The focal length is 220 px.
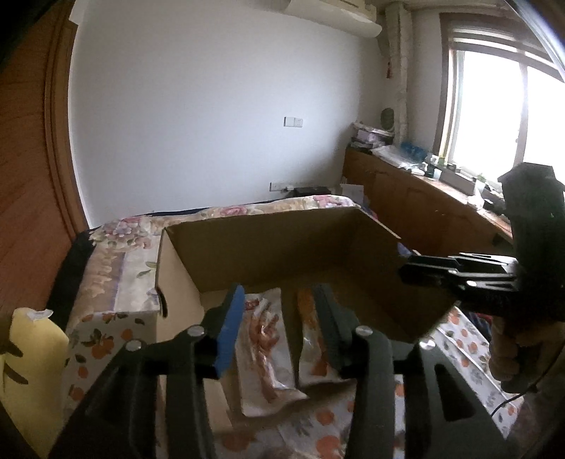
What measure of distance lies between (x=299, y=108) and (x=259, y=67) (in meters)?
0.51

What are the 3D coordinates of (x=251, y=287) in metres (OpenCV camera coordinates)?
(-0.047, 0.086, 0.346)

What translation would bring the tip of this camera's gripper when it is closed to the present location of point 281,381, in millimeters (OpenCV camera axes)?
(2, 133, 78)

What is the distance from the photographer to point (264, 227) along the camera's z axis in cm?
30.7

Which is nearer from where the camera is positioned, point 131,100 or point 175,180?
point 131,100

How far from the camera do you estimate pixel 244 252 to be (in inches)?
12.37

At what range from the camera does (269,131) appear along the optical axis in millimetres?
1697

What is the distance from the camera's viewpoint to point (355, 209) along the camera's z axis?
0.35m

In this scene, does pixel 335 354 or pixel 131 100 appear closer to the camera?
pixel 335 354

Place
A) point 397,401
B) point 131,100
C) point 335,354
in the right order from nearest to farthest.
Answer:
point 335,354 → point 397,401 → point 131,100

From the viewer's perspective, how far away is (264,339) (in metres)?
0.25

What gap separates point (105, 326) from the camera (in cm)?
23.0

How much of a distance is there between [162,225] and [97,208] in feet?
4.05

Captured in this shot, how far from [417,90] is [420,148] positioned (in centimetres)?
58.7

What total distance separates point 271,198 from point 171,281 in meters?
1.89

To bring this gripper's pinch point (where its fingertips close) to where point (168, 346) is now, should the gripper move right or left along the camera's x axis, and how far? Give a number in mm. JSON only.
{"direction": "left", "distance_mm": 41}

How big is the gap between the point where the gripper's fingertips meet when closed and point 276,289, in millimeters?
212

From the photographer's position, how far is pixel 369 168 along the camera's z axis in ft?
5.77

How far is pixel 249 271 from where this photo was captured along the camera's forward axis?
1.103ft

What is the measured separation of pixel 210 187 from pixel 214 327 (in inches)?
73.18

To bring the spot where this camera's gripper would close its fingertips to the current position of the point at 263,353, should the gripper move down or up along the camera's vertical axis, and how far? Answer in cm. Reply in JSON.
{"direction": "down", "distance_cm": 10.9}

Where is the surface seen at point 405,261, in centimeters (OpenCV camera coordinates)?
(17.7, 3.7, 26.7)

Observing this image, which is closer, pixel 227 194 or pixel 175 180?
pixel 175 180

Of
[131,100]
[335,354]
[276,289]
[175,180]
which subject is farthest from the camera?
[175,180]

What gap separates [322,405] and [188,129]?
1798 mm

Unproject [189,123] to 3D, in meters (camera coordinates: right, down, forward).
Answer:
(-0.710, -0.866, 1.433)

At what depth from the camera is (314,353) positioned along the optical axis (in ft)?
0.77
